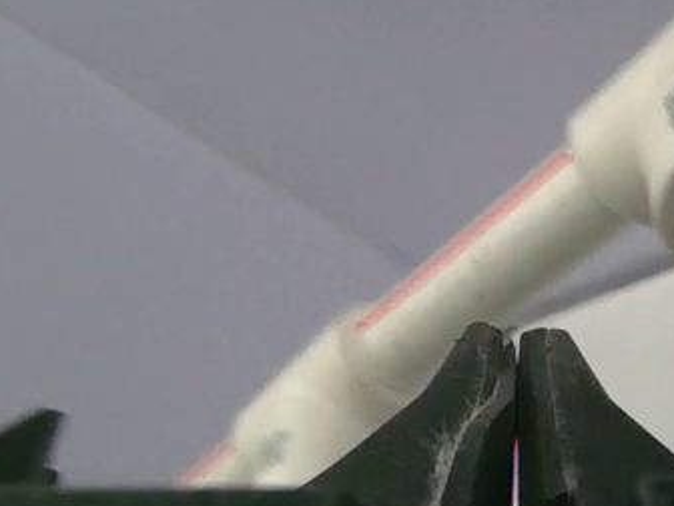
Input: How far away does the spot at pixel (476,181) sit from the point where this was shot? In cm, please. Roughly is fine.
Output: I'd say 81 cm.
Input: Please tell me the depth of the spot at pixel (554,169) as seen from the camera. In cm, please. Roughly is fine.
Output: About 19 cm from the camera.
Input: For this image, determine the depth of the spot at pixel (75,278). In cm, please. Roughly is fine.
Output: It's roughly 86 cm from the lens.
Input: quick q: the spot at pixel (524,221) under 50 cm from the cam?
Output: yes
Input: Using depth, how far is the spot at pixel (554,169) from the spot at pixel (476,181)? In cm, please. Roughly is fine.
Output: That's roughly 62 cm.
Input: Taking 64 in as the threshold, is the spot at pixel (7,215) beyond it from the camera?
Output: no
